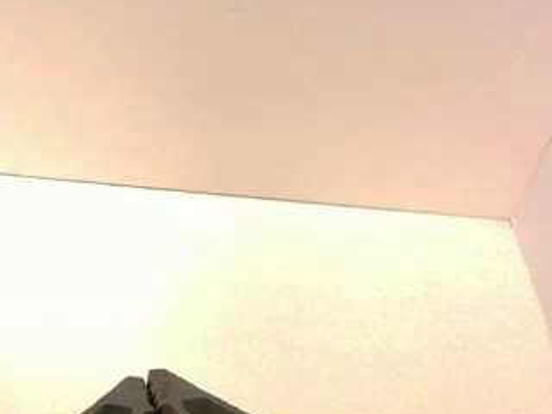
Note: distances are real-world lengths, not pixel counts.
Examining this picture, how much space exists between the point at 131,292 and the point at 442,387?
0.23 m

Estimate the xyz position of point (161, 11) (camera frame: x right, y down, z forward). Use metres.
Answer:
(-0.086, -0.144, 0.549)

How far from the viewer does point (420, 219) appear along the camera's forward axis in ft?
2.24

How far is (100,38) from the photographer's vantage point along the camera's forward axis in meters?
0.56

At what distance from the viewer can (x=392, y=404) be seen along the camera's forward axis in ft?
1.75

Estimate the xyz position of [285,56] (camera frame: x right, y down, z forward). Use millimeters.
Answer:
(3, -113, 583)

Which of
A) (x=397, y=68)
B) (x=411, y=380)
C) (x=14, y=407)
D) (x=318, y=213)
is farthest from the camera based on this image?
(x=318, y=213)

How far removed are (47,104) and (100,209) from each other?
0.10 meters

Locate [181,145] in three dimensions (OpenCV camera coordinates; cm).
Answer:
(-8.1, -5.2, 62.7)

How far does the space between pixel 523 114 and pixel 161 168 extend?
0.940ft

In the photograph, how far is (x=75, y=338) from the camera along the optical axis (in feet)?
1.69

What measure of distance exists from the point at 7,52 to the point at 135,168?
0.15m

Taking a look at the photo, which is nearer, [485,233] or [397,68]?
[397,68]

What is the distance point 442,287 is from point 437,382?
0.314 feet

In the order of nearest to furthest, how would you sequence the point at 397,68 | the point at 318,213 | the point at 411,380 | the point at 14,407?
the point at 14,407 → the point at 411,380 → the point at 397,68 → the point at 318,213

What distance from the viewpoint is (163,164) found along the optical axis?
2.095ft

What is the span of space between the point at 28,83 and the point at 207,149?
159 mm

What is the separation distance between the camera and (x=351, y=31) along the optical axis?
576 mm

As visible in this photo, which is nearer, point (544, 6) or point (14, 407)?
point (14, 407)

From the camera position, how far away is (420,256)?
2.125 feet

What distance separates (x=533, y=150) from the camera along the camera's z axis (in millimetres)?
658

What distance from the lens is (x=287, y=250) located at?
624 mm
